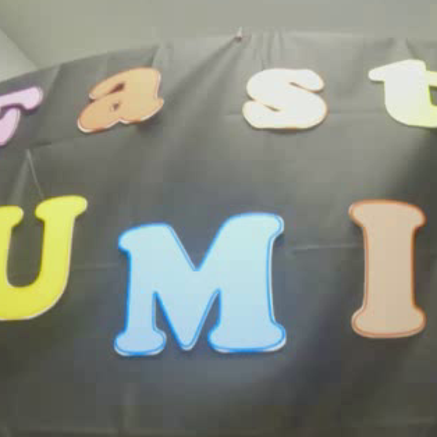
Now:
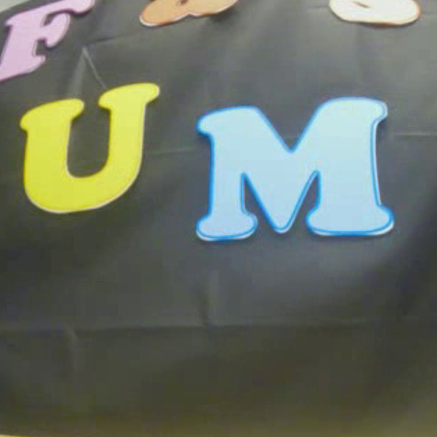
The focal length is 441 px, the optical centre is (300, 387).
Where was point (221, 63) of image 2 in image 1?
[143, 175]
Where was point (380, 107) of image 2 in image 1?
[278, 223]
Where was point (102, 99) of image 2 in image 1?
[38, 209]
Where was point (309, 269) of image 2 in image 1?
[211, 384]
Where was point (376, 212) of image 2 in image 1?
[270, 329]
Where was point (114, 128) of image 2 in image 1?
[47, 240]
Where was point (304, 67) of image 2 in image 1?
[214, 179]
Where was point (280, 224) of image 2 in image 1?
[186, 342]
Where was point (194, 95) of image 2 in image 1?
[117, 207]
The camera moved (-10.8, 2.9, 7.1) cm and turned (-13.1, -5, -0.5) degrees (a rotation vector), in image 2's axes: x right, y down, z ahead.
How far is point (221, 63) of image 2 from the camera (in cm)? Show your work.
In image 1: (143, 175)
Lens distortion: too large to triangulate
Depth ≈ 58.2 cm
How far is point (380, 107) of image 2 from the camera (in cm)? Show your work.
In image 1: (278, 223)
Lens distortion: too large to triangulate
Depth ≈ 59.6 cm
